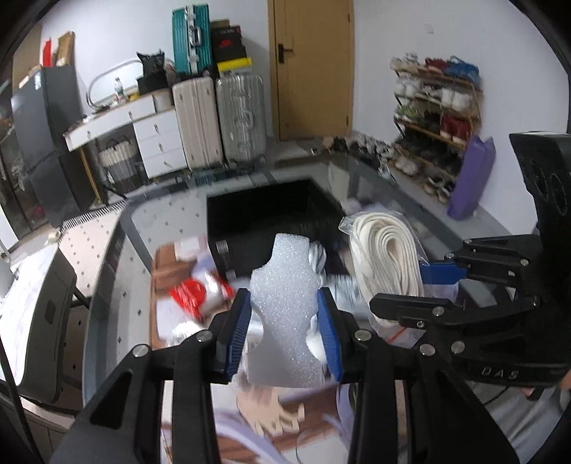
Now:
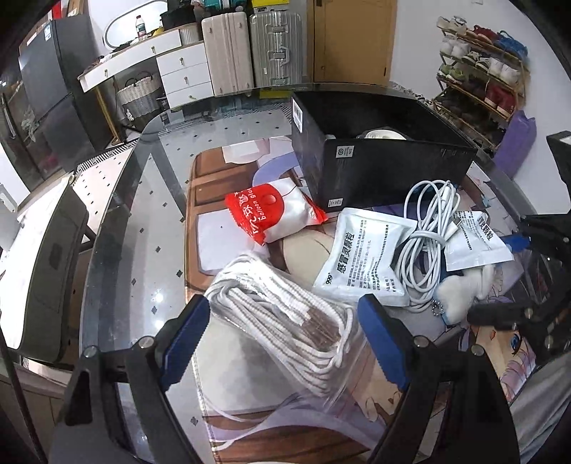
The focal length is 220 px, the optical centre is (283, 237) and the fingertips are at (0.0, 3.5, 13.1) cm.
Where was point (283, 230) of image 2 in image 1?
[210, 306]
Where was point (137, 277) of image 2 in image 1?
[122, 336]
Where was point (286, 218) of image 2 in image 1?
[209, 299]
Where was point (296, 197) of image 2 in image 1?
[213, 286]
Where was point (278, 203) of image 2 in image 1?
[202, 291]
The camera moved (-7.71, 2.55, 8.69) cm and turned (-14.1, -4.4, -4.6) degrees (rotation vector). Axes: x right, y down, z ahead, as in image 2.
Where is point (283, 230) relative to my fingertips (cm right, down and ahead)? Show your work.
Same point in image 1: (210, 306)
Lens distortion: too large to triangulate
Depth ≈ 16.8 cm
Right of the camera = (x − centre x) × depth / focal length = (283 − 283) × 16.8 / 220 = 0.0 cm
Down from the camera = (y − centre y) × depth / focal length = (230 − 237) × 16.8 / 220 = -0.5 cm
From the fingertips = (right, down, depth) − fingertips = (0.0, -0.5, 16.8) − (0.0, 3.5, 13.1) = (0.0, -4.0, 3.7) cm
Is that point where the fingertips would close? no
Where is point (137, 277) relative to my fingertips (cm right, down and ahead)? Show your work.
Same point in image 1: (122, 336)
Lens distortion: too large to triangulate
Depth ≈ 16.7 cm
Right of the camera ≈ -13.5 cm
Down from the camera ≈ 3.7 cm
From the fingertips = (right, down, depth) − fingertips = (-13.5, 3.7, 16.7) − (0.0, 3.5, 13.1) = (-13.5, 0.2, 3.6) cm
Is that point where the fingertips would close? no
